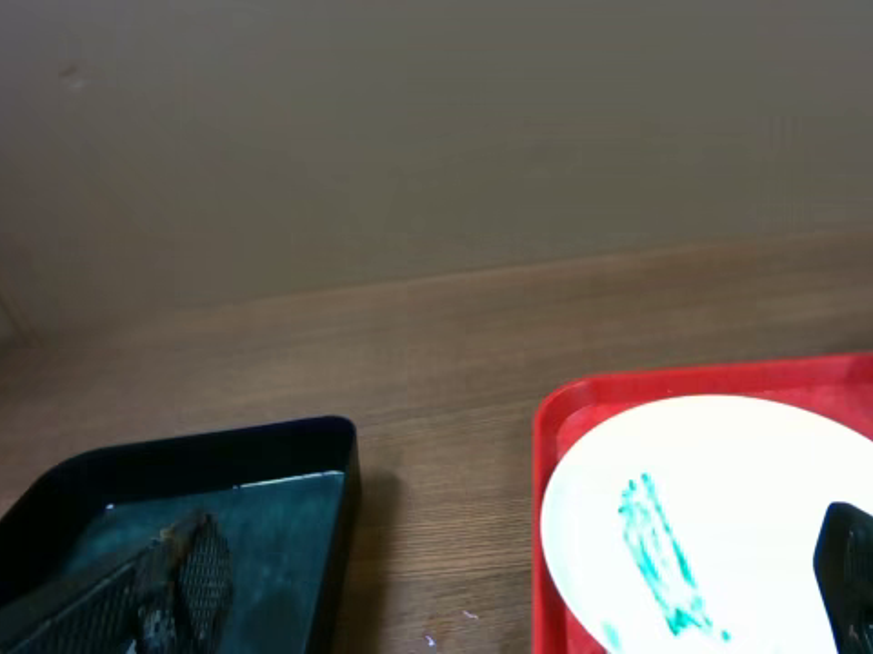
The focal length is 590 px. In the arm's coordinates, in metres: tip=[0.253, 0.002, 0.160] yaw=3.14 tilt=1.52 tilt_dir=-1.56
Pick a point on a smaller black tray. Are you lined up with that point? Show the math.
Smaller black tray: pixel (266, 475)
Spot straight below the gripper: below the picture
Error right in the picture ≈ -0.177 m
Error up in the picture ≈ 0.203 m
Picture right, in the arm's axes = (cos(yaw), sin(yaw)) = (cos(3.14), sin(3.14)) = (-1.000, 0.002)
Picture up, in the arm's axes = (-sin(yaw), cos(yaw)) = (-0.002, -1.000)
Move = error right × picture right + error up × picture up = -0.177 × (-1.000, 0.002) + 0.203 × (-0.002, -1.000) = (0.177, -0.203) m
New position = tip + move = (0.253, 0.002) + (0.177, -0.203) = (0.430, -0.201) m
Distance to move = √(0.177² + (-0.203)²) = 0.269 m
Lined up (within 0.02 m)? 0.269 ≥ 0.02, so no
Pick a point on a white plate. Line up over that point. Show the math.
White plate: pixel (748, 462)
Spot straight below the gripper: below the picture
Error right in the picture ≈ 0.108 m
Error up in the picture ≈ 0.185 m
Picture right, in the arm's axes = (cos(yaw), sin(yaw)) = (cos(3.14), sin(3.14)) = (-1.000, 0.002)
Picture up, in the arm's axes = (-sin(yaw), cos(yaw)) = (-0.002, -1.000)
Move = error right × picture right + error up × picture up = 0.108 × (-1.000, 0.002) + 0.185 × (-0.002, -1.000) = (-0.108, -0.185) m
New position = tip + move = (0.253, 0.002) + (-0.108, -0.185) = (0.145, -0.183) m
Distance to move = √((-0.108)² + (-0.185)²) = 0.214 m
Lined up before moving (within 0.02 m)? 0.214 ≥ 0.02, so no
